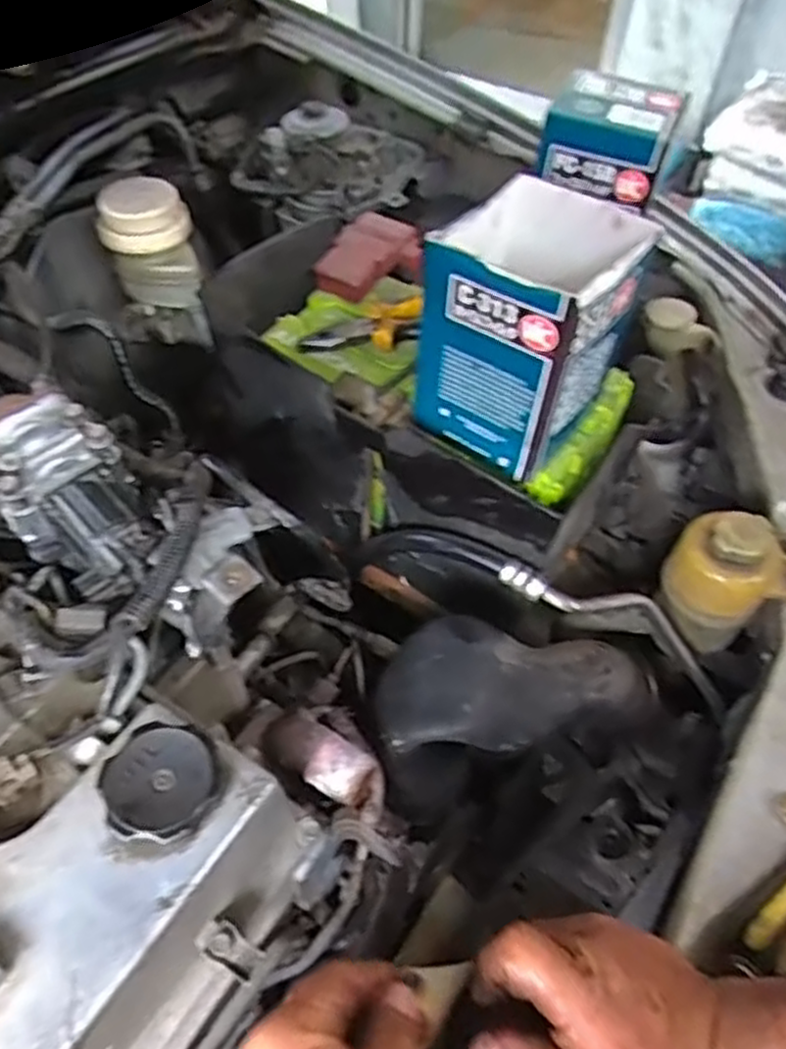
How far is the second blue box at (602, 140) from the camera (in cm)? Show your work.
Edges: (545, 114), (666, 154)
Physical size ≈ 10.5 cm
Size in pixels = √((666 − 545)² + (154 − 114)²) = 127 px
Focal length ≈ 760 px
Distance = focal length × physical size / size in pixels = 760 × 10.5 / 127 = 62.8 cm
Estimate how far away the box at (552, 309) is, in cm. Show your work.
Edges: (561, 186), (465, 450)
Physical size ≈ 20.2 cm
Size in pixels = √((561 − 465)² + (450 − 186)²) = 281 px
Distance = focal length × physical size / size in pixels = 760 × 20.2 / 281 = 54.6 cm
